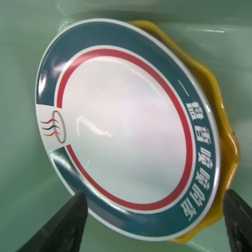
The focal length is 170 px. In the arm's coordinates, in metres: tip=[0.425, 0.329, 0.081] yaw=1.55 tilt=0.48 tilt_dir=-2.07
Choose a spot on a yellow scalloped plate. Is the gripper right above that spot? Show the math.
Yellow scalloped plate: at (225, 144)
Where the gripper would land: (169, 167)
Gap right in the image ≈ 0.035 m
Gap up in the image ≈ 0.024 m
Image right, in the arm's axes = (cos(yaw), sin(yaw)) = (cos(1.55), sin(1.55)) = (0.021, 1.000)
Image up, in the arm's axes = (-sin(yaw), cos(yaw)) = (-1.000, 0.021)
Move = gap right × image right + gap up × image up = 0.035 × (0.021, 1.000) + 0.024 × (-1.000, 0.021) = (-0.023, 0.036) m
Goal = tip + move = (0.425, 0.329) + (-0.023, 0.036) = (0.402, 0.365) m
Length of the move = √((-0.023)² + 0.036²) = 0.043 m
Lined up (within 0.02 m)? 0.043 ≥ 0.02, so no
